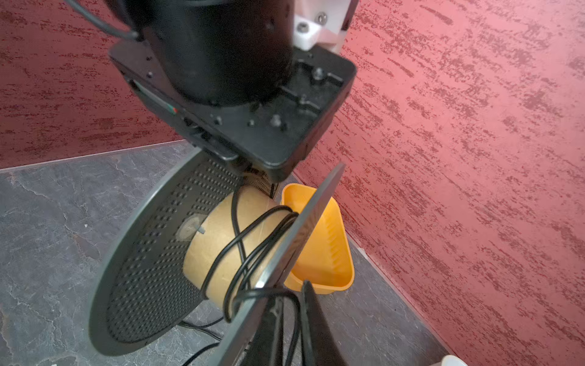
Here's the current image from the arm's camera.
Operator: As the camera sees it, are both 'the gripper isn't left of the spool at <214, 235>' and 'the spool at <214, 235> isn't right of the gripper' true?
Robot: Yes
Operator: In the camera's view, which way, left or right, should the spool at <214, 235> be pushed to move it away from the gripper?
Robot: Left
